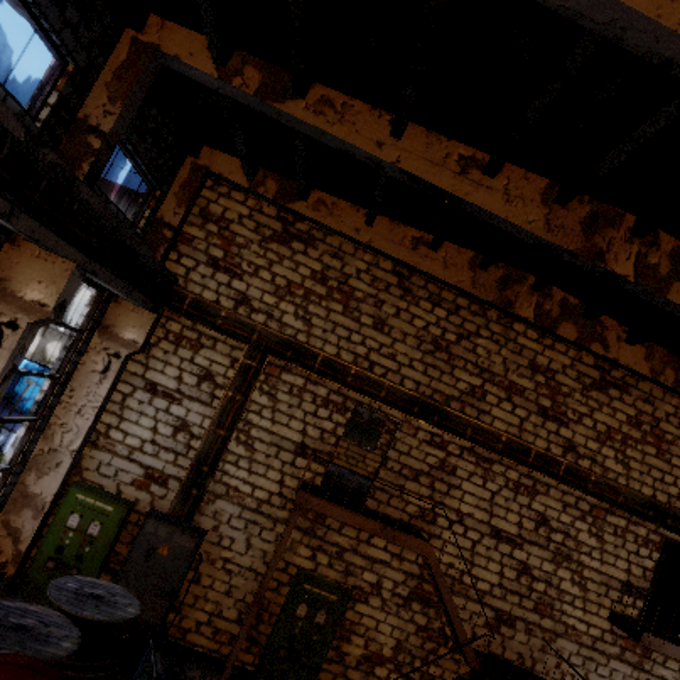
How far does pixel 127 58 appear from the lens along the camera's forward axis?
9.02m

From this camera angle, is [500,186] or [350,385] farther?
[350,385]

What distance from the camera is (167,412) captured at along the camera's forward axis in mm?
12915

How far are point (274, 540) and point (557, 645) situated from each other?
747cm

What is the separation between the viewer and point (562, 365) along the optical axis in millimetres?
13550

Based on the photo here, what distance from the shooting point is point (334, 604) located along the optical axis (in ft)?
39.3

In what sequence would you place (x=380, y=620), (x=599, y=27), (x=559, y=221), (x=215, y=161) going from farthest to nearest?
(x=215, y=161) → (x=380, y=620) → (x=559, y=221) → (x=599, y=27)

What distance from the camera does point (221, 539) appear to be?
1259cm

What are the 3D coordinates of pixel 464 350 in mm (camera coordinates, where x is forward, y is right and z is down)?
(13471, 3198, 283)

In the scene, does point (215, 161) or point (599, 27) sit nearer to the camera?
point (599, 27)

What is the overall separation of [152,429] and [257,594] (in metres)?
4.44

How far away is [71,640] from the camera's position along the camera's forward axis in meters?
8.07

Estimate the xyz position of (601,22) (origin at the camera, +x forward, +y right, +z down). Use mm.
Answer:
(4847, 2396, -2884)

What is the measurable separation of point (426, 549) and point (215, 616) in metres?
5.10

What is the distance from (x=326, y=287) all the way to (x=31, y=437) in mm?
7160

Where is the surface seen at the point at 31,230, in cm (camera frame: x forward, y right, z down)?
(724, -383, -135)

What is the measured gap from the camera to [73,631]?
27.2 ft

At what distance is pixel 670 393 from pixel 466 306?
6036mm

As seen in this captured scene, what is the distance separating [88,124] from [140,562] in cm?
871

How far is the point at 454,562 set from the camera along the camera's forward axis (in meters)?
12.8

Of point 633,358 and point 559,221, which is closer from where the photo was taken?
point 559,221

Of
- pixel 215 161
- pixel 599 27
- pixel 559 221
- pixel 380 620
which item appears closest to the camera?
pixel 599 27

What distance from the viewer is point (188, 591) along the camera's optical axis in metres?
12.2
